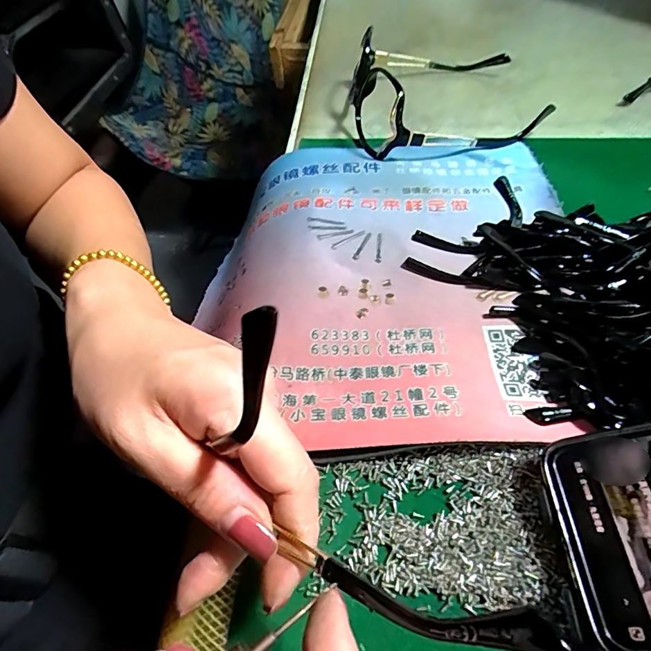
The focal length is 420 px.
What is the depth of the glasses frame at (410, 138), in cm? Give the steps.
Edge pixels: (354, 70), (554, 111)
Physical size ≈ 17.1 cm
Size in the image = √((554 − 354)² + (111 − 70)²) = 204 px
Depth = focal length × physical size / size in the image = 420 × 17.1 / 204 = 35.2 cm
